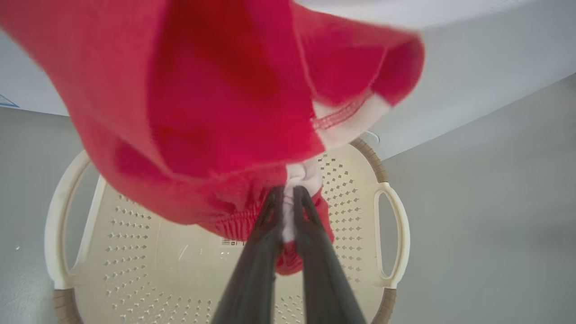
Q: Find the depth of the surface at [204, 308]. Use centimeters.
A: 24.9 cm from the camera.
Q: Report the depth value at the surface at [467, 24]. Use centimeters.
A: Roughly 12.9 cm.
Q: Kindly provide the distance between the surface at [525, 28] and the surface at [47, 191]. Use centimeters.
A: That's roughly 48.6 cm.
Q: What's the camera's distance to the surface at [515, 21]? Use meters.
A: 0.123 m from the camera.
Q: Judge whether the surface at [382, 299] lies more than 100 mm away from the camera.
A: yep
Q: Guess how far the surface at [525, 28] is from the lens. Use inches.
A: Estimated at 5.0 in.
